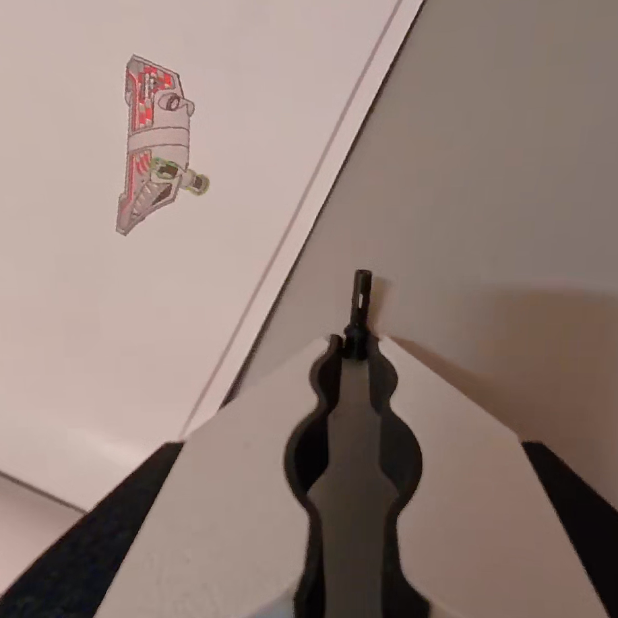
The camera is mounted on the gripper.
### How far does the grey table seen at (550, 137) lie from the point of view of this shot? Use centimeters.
about 16.6 centimetres

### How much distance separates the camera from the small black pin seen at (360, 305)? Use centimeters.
about 15.2 centimetres

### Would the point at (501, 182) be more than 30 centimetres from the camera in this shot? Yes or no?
no

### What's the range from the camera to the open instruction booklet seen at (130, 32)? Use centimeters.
about 17.7 centimetres

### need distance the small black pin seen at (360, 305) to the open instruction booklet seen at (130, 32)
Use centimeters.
about 10.3 centimetres

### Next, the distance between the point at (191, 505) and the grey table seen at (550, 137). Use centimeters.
about 14.7 centimetres

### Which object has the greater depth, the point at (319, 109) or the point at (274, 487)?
the point at (319, 109)

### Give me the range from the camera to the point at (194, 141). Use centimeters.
about 16.9 centimetres

